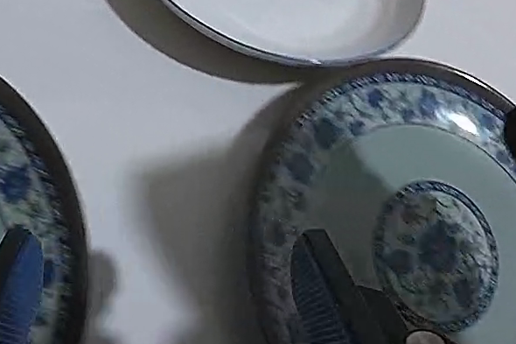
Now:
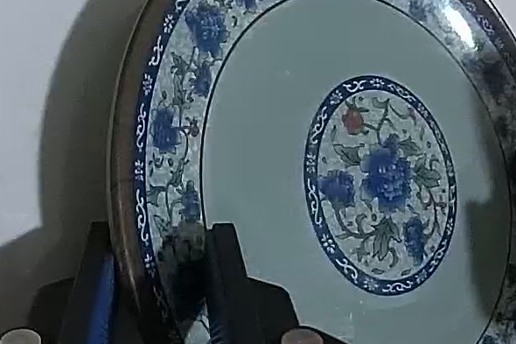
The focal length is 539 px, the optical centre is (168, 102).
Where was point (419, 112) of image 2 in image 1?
[461, 201]
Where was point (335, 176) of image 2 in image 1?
[396, 253]
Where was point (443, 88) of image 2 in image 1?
[481, 181]
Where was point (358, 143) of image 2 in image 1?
[412, 230]
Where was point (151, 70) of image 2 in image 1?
[266, 199]
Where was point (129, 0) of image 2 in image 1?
[252, 152]
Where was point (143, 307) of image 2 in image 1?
[270, 333]
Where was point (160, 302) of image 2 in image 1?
[280, 330]
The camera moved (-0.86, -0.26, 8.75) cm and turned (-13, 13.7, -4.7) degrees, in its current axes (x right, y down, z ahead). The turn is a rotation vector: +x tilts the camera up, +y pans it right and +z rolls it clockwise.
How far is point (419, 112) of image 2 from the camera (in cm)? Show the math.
Match in image 1: (461, 201)
Lens distortion: too large to triangulate
Depth by eye ≈ 17.8 cm
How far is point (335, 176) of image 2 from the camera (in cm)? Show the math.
Match in image 1: (396, 253)
Lens distortion: too large to triangulate
Depth by eye ≈ 15.6 cm
